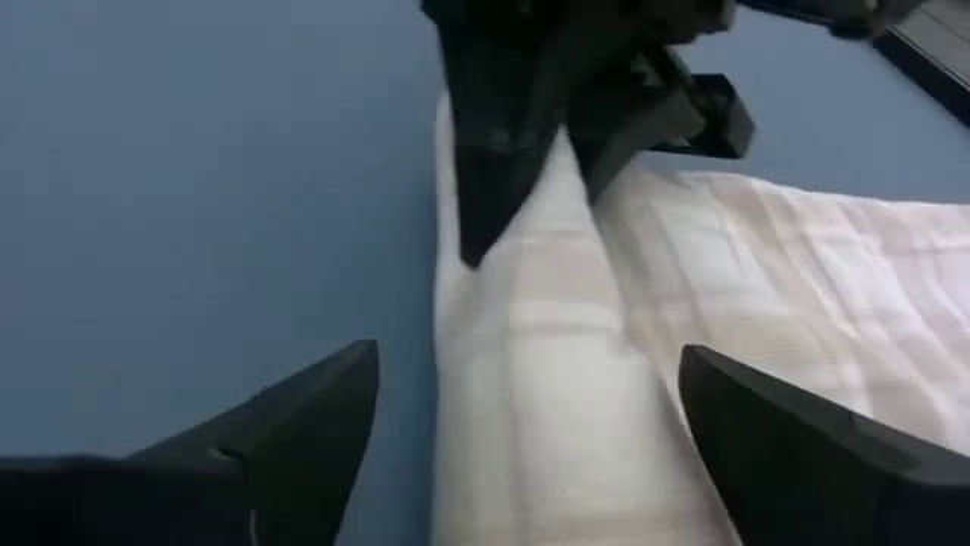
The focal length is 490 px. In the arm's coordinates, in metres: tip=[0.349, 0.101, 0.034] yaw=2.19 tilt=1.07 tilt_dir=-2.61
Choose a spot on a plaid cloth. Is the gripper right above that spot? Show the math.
Plaid cloth: pixel (799, 279)
Going straight down, the gripper lands at: (492, 444)
Gap right in the picture ≈ 0.130 m
Gap up in the picture ≈ 0.078 m
Picture right, in the arm's axes = (cos(yaw), sin(yaw)) = (cos(2.19), sin(2.19)) = (-0.580, 0.814)
Picture up, in the arm's axes = (-sin(yaw), cos(yaw)) = (-0.814, -0.580)
Move = gap right * picture right + gap up * picture up = 0.130 * (-0.580, 0.814) + 0.078 * (-0.814, -0.580) = (-0.139, 0.061) m
Target = tip + move = (0.349, 0.101) + (-0.139, 0.061) = (0.210, 0.162) m
Length of the move = sqrt((-0.139)^2 + 0.061^2) = 0.152 m
Lined up (within 0.02 m)? 0.152 >= 0.02, so no
